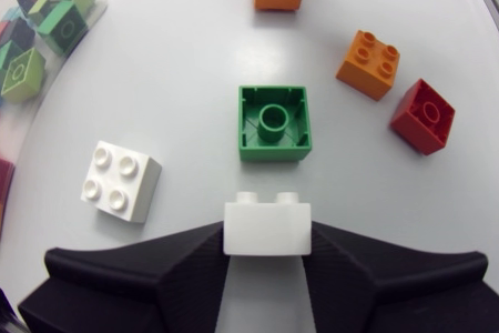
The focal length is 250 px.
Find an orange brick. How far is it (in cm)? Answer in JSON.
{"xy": [369, 63], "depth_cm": 12.9}
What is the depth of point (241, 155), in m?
0.117
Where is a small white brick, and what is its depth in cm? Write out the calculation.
Pixel: (267, 224)
Edges: (224, 224), (311, 224)
Span in the image = 311 − 224 = 87 px
Actual span ≈ 3.2 cm
Distance = focal length × actual span ÷ span in the image = 250 × 3.2 ÷ 87 = 9.2 cm
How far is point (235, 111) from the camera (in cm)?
13.4
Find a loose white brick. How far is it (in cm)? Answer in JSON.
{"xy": [121, 181], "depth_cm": 10.1}
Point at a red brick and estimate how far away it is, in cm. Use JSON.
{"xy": [420, 115], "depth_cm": 12.4}
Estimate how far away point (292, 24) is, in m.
0.154
